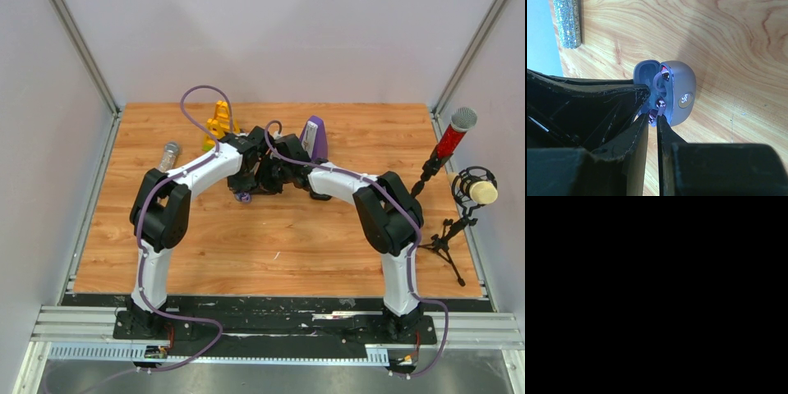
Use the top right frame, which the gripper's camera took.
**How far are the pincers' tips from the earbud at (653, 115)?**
0.5 inches

